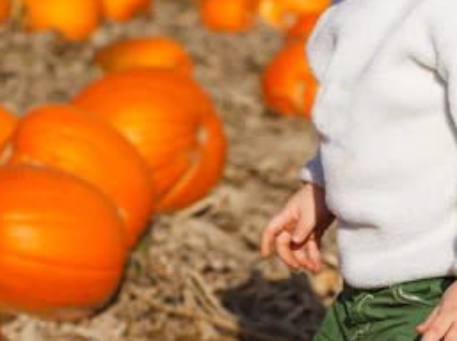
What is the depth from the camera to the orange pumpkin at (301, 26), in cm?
932.0
